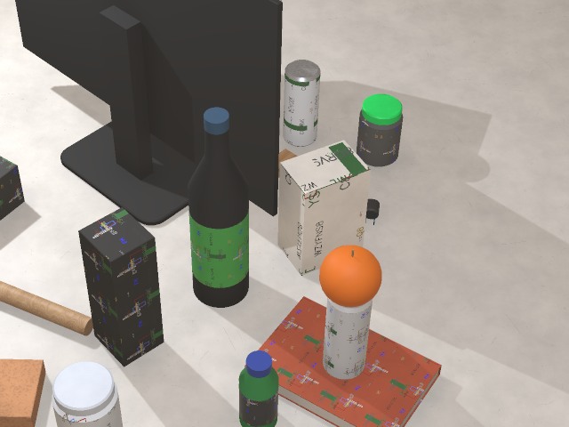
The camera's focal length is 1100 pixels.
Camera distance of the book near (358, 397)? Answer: Approximately 1.35 meters
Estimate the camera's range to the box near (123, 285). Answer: Approximately 1.30 meters
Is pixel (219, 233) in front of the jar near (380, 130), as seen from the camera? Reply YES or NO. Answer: YES
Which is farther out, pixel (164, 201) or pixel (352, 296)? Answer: Pixel (164, 201)
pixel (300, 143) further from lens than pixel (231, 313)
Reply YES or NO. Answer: YES
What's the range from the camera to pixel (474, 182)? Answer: Approximately 1.66 meters
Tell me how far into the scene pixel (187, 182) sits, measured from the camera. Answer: Approximately 1.63 meters
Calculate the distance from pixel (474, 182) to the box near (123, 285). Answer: Approximately 0.61 meters
